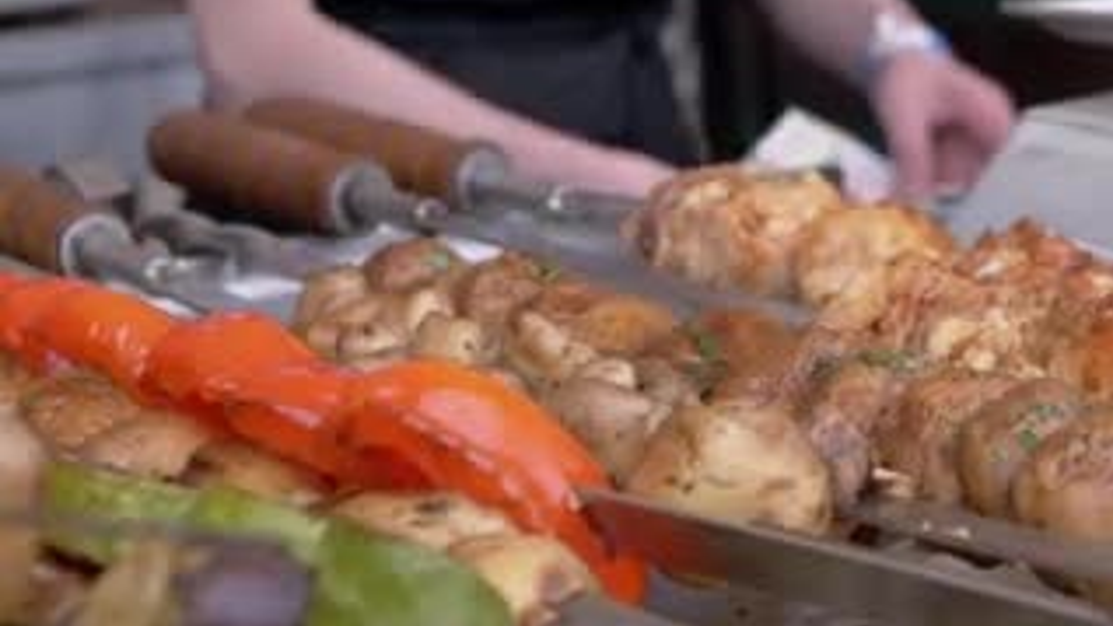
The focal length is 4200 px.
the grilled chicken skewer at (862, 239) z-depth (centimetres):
121
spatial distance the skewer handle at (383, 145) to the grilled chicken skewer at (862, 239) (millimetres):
204
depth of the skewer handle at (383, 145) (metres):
1.34
